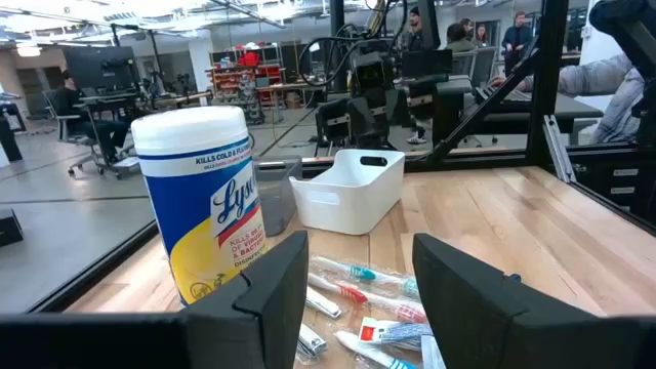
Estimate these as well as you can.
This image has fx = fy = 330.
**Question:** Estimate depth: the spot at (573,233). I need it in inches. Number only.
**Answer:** 15.9

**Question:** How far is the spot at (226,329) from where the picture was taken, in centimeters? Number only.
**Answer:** 4.5

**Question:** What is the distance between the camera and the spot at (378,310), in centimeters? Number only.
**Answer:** 32.5

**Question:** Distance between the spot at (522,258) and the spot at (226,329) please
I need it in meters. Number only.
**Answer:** 0.403

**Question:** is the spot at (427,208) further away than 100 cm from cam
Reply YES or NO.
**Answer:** NO

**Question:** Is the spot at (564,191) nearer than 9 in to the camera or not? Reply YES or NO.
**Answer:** NO

